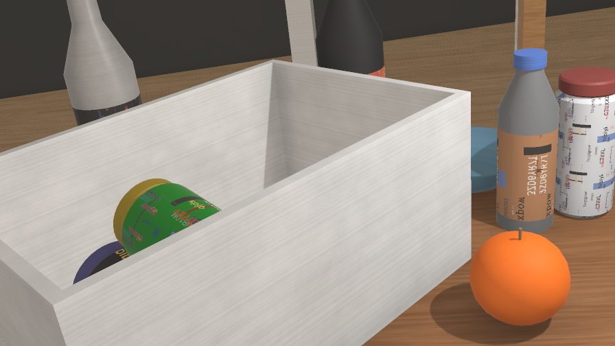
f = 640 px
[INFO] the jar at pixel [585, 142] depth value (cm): 62.7
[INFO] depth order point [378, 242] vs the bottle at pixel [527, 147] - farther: bottle at pixel [527, 147]
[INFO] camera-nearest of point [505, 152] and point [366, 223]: point [366, 223]
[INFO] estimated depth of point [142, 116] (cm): 61.9
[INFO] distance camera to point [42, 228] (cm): 57.4
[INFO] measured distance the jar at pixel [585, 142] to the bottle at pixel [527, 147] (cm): 6.4
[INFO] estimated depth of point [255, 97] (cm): 71.3
